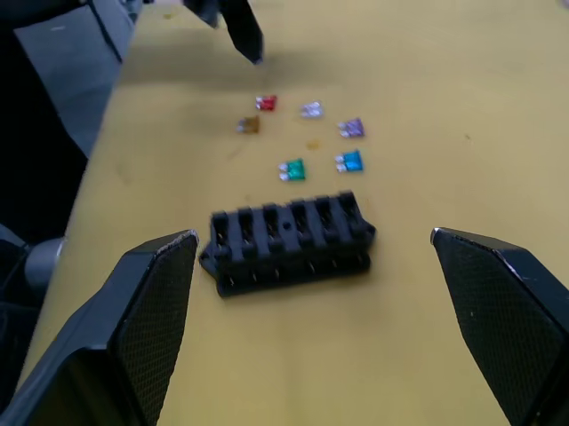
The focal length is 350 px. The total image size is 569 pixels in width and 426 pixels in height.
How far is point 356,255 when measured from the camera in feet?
0.680

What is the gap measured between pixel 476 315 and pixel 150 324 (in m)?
0.073

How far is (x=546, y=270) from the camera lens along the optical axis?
0.068 m

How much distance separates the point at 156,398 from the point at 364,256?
158 mm

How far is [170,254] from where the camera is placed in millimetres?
78

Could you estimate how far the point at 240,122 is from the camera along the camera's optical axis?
0.988 ft

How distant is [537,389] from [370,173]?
0.698 feet

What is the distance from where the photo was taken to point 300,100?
31.9 centimetres

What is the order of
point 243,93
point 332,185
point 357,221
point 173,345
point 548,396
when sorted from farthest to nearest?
point 243,93 > point 332,185 > point 357,221 > point 173,345 > point 548,396

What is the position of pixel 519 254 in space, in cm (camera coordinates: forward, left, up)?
(7.3, -5.1, -0.9)

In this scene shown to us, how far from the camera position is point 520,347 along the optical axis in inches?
2.61

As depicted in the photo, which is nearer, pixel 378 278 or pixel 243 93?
pixel 378 278

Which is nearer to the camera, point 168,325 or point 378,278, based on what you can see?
point 168,325

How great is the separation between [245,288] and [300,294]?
33 millimetres

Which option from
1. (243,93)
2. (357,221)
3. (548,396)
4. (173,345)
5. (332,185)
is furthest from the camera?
(243,93)

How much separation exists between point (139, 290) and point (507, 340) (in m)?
0.074

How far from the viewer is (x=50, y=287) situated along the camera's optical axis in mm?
220

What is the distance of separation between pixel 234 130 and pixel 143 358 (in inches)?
9.90

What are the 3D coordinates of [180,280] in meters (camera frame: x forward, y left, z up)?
(0.086, 0.025, -0.017)

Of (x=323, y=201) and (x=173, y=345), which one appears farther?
(x=323, y=201)

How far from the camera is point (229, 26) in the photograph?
0.314 meters

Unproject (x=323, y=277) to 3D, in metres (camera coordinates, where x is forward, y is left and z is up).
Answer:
(0.207, -0.024, -0.039)

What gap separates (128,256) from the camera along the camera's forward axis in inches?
2.83
